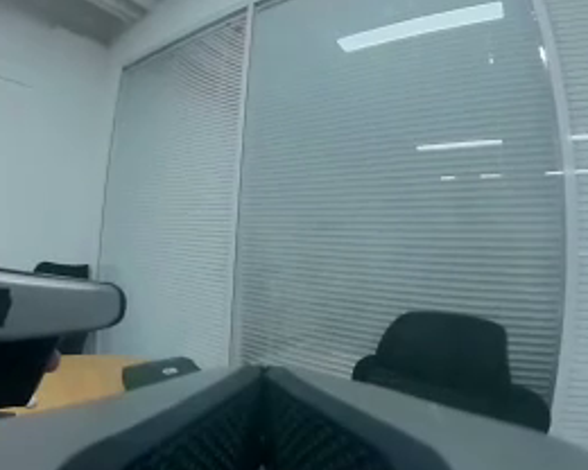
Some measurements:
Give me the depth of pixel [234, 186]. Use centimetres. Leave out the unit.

126.5

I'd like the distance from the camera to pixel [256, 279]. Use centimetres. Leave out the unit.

119.8

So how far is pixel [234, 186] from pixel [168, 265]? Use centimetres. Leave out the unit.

49.8

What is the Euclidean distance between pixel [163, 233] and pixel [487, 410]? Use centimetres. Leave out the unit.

136.0

